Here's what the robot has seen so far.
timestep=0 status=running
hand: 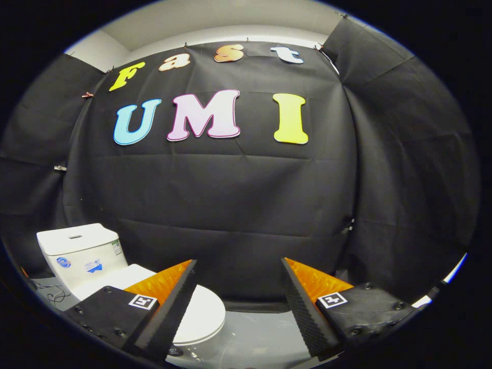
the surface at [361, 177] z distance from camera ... 643 millimetres.
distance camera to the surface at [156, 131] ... 765 millimetres.
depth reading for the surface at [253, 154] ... 724 millimetres.
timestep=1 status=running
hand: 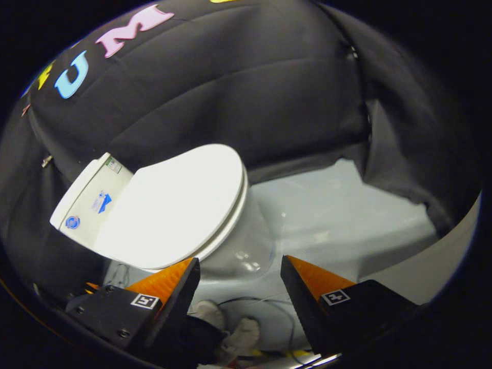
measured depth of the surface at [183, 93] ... 505 millimetres.
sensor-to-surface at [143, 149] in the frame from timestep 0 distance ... 759 millimetres.
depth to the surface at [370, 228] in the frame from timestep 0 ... 542 millimetres.
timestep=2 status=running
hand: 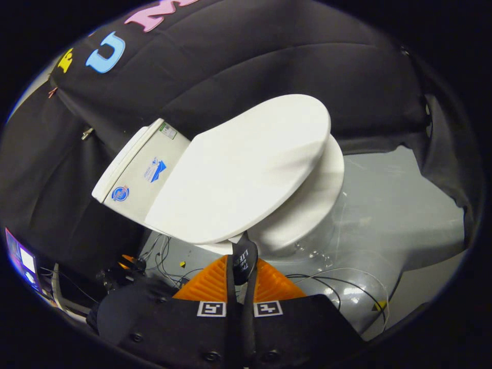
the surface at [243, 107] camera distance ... 612 millimetres.
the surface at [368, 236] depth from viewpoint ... 415 millimetres.
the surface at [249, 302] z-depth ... 72 millimetres.
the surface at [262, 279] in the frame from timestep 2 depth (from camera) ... 101 millimetres.
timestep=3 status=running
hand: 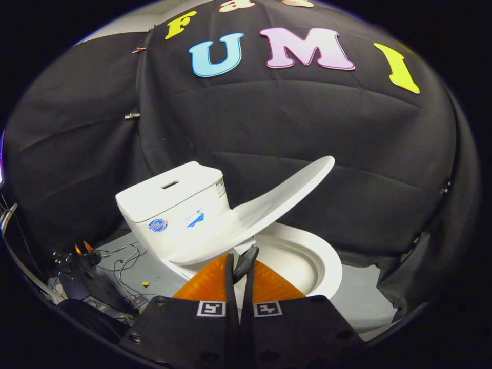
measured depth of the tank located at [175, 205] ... 450 millimetres.
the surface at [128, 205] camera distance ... 401 millimetres.
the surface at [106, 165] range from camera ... 831 millimetres.
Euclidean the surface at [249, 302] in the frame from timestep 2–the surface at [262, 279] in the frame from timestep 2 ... 31 millimetres.
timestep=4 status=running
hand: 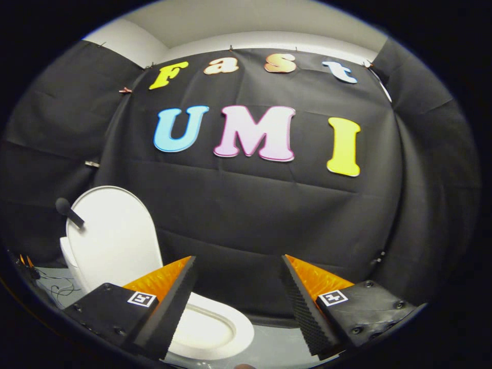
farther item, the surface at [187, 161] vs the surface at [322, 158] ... The surface at [187, 161].
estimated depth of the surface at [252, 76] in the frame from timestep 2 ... 474 millimetres.
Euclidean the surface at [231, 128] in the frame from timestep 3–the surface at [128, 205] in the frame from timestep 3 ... 587 millimetres.
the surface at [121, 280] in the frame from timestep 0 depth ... 367 millimetres.
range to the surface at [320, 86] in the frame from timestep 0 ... 733 millimetres.
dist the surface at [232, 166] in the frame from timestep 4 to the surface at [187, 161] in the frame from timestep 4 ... 245 millimetres.
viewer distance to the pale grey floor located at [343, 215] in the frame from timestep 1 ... 513 millimetres.
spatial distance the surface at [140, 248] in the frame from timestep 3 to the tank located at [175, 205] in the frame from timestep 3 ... 887 millimetres.
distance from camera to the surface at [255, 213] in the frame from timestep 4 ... 699 millimetres.
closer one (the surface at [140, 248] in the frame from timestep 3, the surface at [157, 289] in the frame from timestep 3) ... The surface at [157, 289] in the frame from timestep 3.
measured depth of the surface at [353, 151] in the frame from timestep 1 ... 623 millimetres.
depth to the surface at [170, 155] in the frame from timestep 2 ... 517 millimetres.
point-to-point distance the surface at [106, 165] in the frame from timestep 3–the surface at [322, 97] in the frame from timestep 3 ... 1282 millimetres.
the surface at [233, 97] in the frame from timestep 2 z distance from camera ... 572 millimetres.
